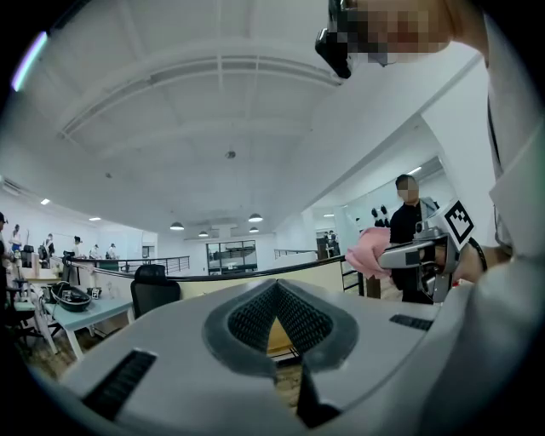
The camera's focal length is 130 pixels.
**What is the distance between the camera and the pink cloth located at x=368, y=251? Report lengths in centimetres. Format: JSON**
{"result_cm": 16.1}

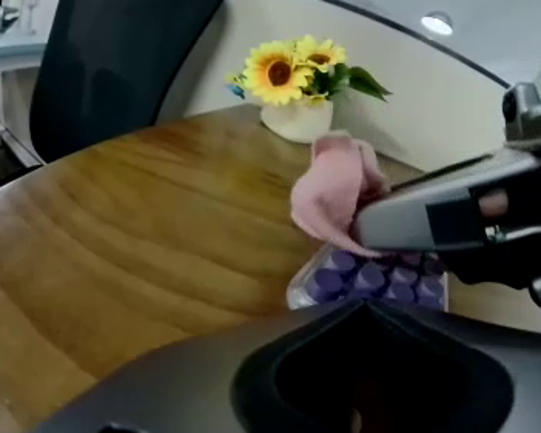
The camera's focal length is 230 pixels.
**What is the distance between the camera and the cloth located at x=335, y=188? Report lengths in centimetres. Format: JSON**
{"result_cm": 11.0}

